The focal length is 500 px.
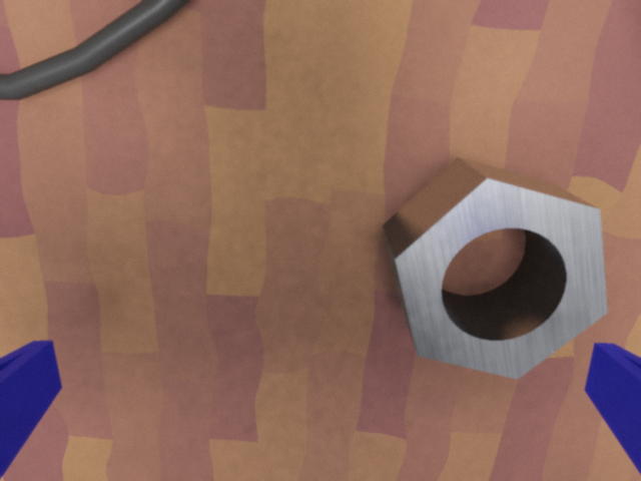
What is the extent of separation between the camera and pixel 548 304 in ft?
0.334

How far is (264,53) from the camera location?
0.101m

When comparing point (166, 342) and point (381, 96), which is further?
point (166, 342)

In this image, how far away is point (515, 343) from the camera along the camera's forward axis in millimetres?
102

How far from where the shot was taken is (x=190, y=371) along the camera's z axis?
0.128 meters

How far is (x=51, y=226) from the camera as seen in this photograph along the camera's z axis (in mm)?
114

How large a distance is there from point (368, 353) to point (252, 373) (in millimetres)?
30

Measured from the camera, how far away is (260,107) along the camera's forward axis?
0.105 meters

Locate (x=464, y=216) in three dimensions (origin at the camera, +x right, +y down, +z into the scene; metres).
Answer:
(0.026, -0.004, 0.092)

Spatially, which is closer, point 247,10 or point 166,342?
point 247,10

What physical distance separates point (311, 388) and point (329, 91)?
74mm

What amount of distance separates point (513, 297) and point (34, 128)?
0.363 ft

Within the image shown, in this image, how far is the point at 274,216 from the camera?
0.372 ft

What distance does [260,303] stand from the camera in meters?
0.121

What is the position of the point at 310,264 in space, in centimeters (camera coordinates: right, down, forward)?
(-0.2, 0.6, 11.7)
